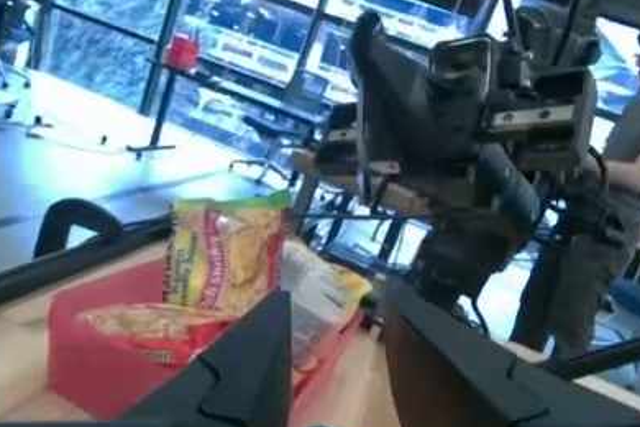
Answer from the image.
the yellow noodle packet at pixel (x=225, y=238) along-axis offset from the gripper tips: 32.0 cm.
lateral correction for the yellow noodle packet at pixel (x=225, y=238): Left.
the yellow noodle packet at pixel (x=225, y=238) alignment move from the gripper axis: Left by 7.2 cm, then down by 11.1 cm.
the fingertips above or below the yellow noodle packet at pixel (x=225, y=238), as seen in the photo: Below.
